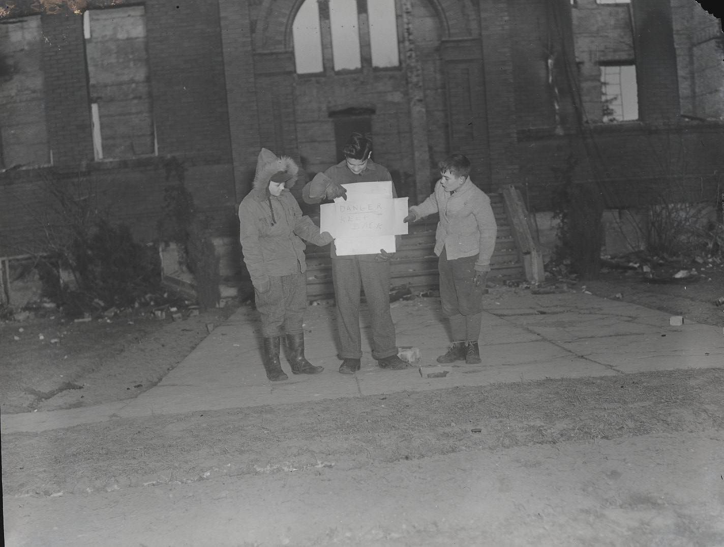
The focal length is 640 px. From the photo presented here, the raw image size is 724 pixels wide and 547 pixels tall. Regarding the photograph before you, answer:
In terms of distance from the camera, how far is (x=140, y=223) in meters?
13.8

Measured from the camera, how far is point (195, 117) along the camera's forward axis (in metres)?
13.8

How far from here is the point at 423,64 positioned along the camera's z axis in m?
14.1

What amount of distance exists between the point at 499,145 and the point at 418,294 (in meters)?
4.82

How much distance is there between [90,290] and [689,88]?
1324 cm

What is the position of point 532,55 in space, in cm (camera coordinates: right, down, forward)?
(372, -477, 1406)

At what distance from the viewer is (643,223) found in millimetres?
13695

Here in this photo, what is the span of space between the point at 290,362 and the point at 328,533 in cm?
304

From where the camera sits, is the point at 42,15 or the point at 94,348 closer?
the point at 94,348

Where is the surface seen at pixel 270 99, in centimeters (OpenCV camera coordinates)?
(-194, -367, 1360)

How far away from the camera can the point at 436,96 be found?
14.1 metres

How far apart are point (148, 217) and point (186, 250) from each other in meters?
2.23

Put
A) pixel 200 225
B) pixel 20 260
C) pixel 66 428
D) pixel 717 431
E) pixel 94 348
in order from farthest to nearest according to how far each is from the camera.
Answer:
pixel 20 260 > pixel 200 225 > pixel 94 348 > pixel 66 428 > pixel 717 431

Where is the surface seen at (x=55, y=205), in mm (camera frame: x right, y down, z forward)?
(-6431, -1423, 13484)

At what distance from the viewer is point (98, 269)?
11688mm

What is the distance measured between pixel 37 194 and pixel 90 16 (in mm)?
4049

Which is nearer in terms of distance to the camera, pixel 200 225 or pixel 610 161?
pixel 200 225

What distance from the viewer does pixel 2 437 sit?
4.21 metres

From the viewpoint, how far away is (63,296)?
1094 cm

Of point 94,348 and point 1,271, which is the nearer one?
point 94,348

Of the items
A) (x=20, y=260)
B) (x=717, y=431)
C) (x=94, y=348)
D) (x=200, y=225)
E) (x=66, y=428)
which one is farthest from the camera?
(x=20, y=260)

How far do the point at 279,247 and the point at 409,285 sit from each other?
590 centimetres

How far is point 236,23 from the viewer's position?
13398 mm
